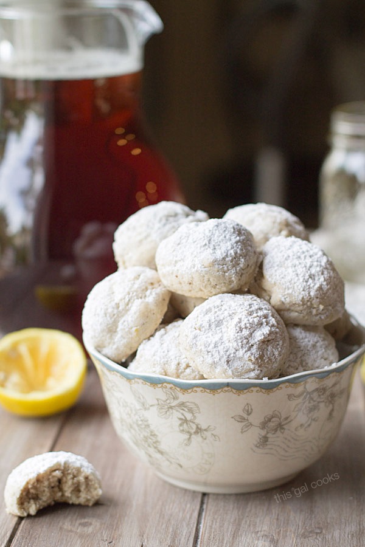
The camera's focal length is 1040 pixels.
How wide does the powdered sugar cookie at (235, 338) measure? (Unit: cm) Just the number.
4
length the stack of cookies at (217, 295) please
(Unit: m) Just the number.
0.10
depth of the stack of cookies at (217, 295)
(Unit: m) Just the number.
0.42
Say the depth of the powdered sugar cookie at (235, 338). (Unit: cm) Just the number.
40
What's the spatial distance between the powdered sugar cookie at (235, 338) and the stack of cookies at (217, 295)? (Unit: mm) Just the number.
26
